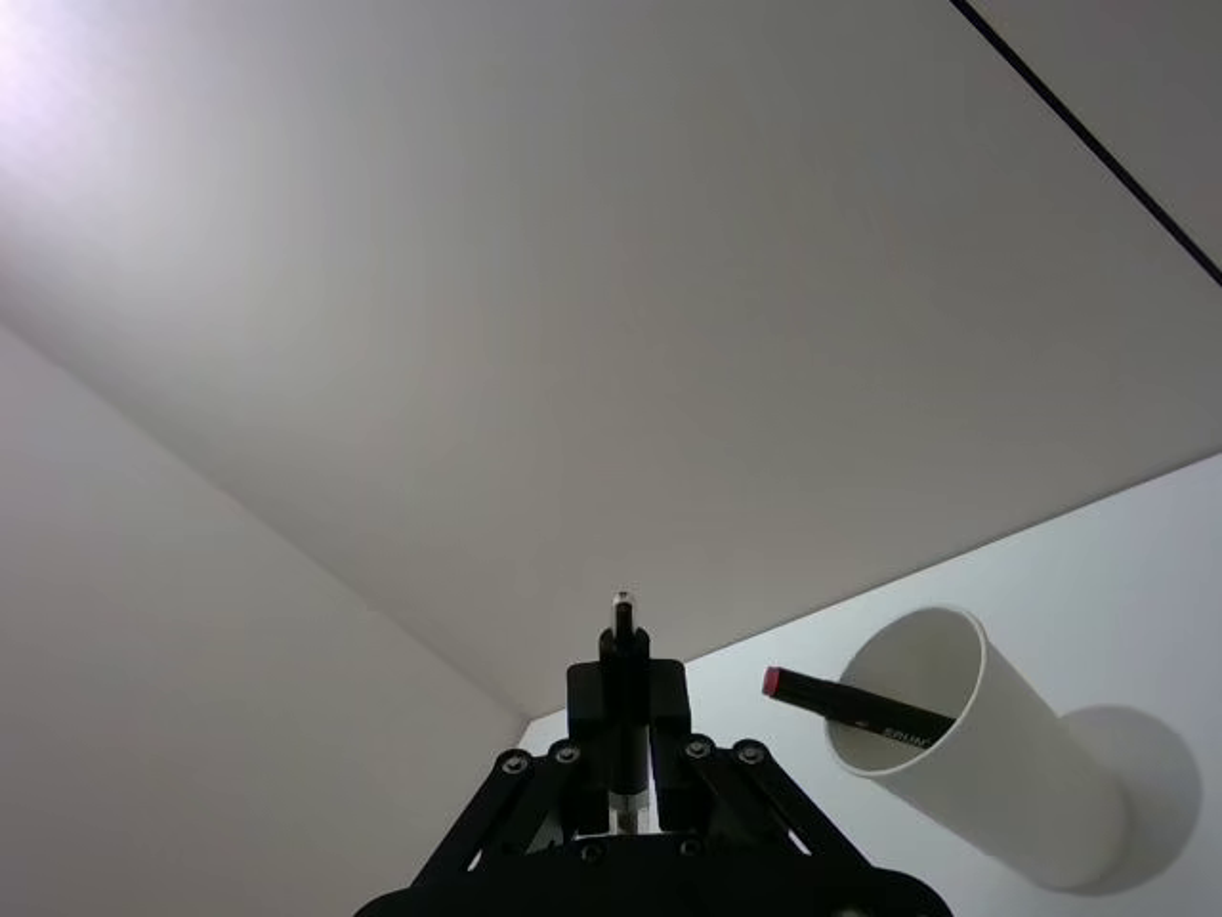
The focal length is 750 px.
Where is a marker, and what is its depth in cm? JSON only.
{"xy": [846, 705], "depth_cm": 35.0}
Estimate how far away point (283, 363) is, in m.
0.736
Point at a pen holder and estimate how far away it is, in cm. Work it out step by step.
Pixel: (1007, 778)
Edge pixels: (944, 826), (1028, 685)
Span in the image = sqrt((1028 - 944)**2 + (826 - 685)**2) = 164 px
Physical span ~ 6.9 cm
Distance = focal length * physical span / span in the image = 750 * 6.9 / 164 = 31.6 cm
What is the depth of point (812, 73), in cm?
38.6
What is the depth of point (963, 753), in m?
0.290
